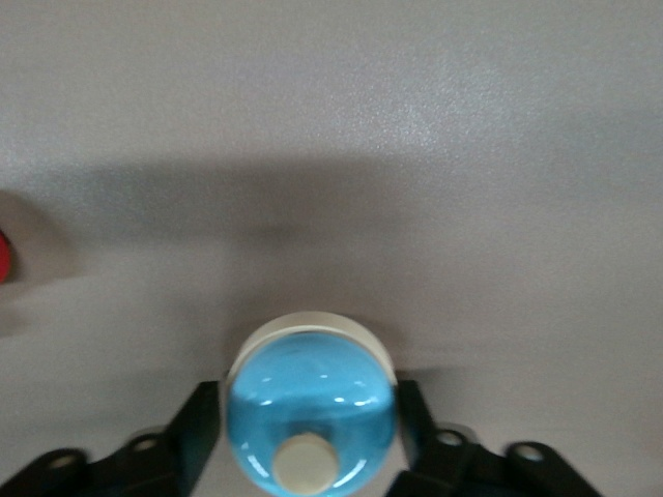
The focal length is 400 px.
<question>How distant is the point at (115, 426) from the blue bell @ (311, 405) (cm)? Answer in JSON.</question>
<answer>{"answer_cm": 9.5}</answer>
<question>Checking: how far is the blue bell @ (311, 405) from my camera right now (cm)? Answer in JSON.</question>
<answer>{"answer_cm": 12.3}</answer>
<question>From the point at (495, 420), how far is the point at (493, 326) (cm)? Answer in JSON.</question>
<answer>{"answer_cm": 4.1}</answer>
